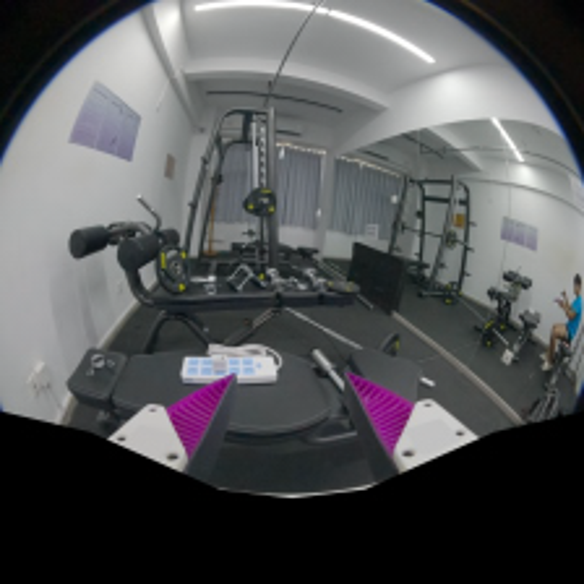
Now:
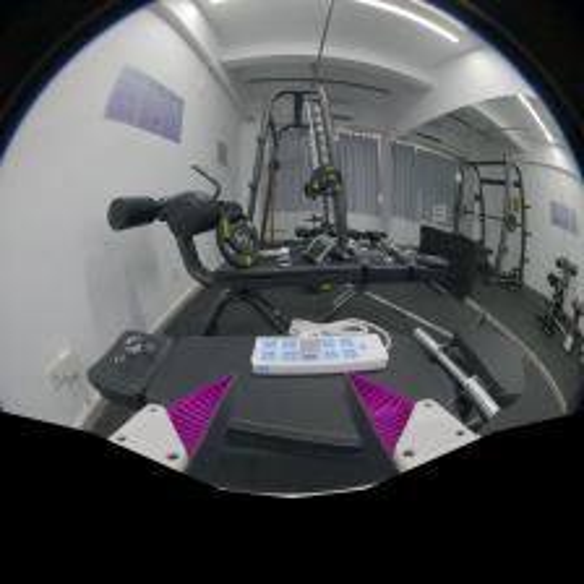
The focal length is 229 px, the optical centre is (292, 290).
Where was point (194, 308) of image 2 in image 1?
[137, 321]
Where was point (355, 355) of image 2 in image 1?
[253, 372]
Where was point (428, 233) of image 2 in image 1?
[360, 250]
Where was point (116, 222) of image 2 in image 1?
[76, 252]
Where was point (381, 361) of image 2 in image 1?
[272, 377]
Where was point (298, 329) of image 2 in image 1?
[212, 352]
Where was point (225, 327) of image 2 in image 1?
[165, 338]
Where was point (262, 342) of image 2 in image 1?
[187, 361]
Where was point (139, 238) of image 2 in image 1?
[91, 257]
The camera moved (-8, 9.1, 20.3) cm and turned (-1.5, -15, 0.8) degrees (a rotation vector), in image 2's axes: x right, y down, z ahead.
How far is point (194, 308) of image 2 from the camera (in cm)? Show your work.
In image 1: (137, 321)
Lens distortion: too large to triangulate
Depth by eye ≈ 185.5 cm
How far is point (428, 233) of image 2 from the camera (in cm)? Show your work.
In image 1: (360, 250)
Lens distortion: too large to triangulate
Depth by eye ≈ 269.7 cm
